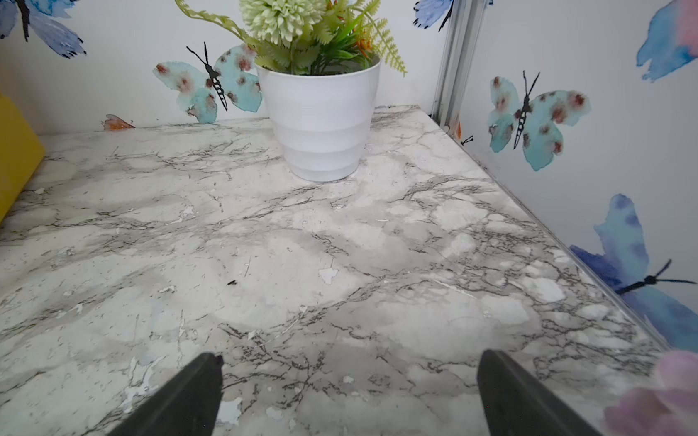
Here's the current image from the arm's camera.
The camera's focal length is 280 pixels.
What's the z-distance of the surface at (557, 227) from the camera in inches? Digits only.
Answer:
12.8
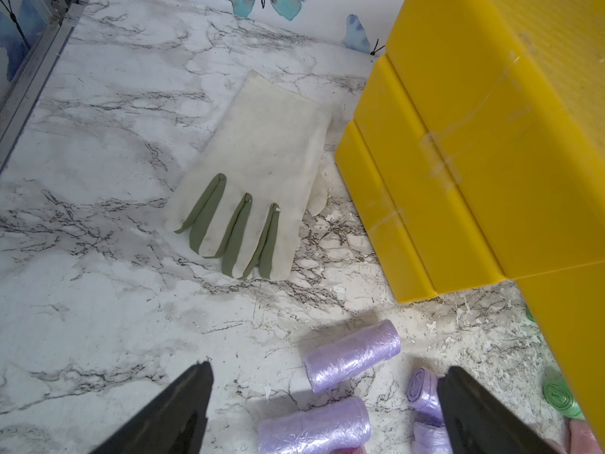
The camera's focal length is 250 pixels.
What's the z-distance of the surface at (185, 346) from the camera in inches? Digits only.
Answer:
10.0
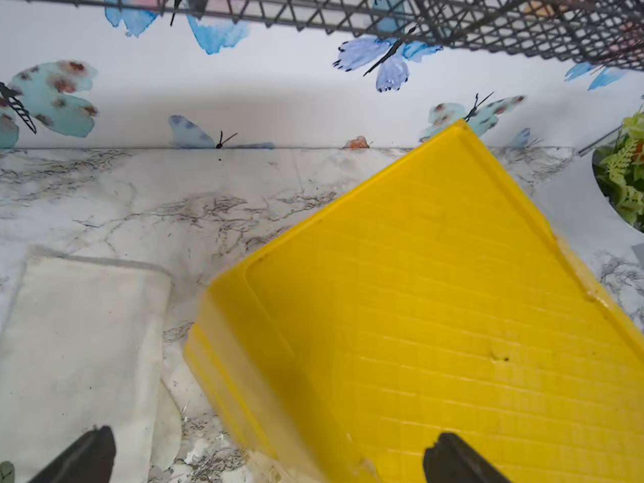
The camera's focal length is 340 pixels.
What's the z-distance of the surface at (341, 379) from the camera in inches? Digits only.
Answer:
5.2
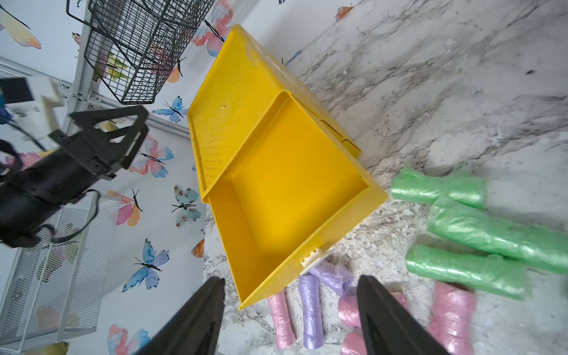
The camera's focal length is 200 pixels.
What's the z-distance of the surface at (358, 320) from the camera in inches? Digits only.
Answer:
11.6
